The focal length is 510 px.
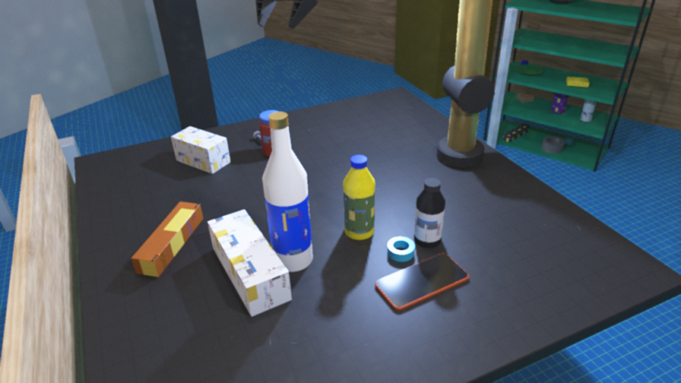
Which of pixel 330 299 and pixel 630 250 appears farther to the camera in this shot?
pixel 630 250

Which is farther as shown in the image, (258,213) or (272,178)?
(258,213)

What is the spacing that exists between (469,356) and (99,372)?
566mm

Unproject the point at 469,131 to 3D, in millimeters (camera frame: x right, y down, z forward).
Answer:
(304, -141, 1205)

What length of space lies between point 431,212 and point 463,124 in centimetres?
33.5

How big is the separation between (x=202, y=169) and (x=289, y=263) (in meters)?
0.444

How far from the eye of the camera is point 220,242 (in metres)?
0.923

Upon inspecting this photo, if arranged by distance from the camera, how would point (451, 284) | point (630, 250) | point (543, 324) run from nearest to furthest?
point (543, 324)
point (451, 284)
point (630, 250)

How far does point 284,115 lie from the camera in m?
0.817

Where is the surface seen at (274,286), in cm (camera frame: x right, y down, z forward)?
(-11.0, 15.8, 85.5)

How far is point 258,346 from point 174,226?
0.334 m

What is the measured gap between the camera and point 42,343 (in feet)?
2.269

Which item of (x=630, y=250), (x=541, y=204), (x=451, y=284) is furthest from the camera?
(x=541, y=204)

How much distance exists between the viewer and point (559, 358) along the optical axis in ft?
5.556

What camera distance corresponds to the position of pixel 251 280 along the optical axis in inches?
33.07

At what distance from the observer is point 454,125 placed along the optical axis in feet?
3.961

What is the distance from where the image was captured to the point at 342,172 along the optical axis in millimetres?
1238

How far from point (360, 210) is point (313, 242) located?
0.120 meters

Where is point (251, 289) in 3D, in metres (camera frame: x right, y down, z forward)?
(-0.144, 0.159, 0.833)

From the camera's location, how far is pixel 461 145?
1225 millimetres

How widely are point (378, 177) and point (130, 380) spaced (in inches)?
26.81

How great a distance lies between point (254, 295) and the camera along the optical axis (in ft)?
2.765
